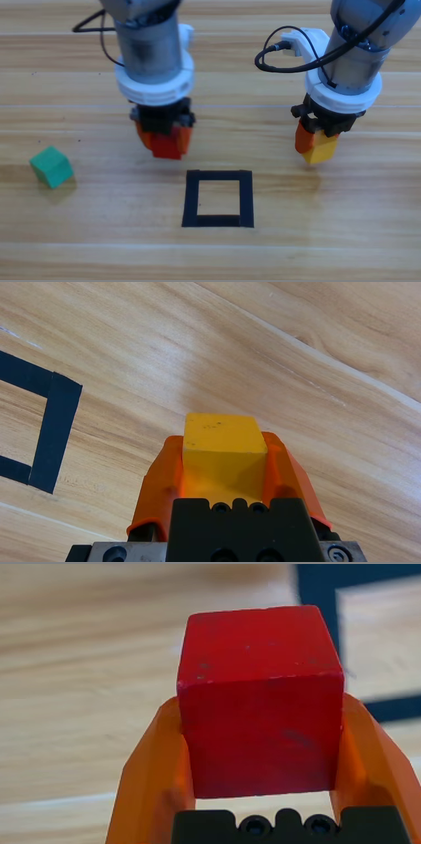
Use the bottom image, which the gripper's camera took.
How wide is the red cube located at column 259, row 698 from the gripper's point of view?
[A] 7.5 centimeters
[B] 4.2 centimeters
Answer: B
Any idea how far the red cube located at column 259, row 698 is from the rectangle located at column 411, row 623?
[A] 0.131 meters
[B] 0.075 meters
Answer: A
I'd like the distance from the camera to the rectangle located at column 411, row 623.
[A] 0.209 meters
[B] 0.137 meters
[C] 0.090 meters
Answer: A
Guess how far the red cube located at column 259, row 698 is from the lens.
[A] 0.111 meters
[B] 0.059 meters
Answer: A
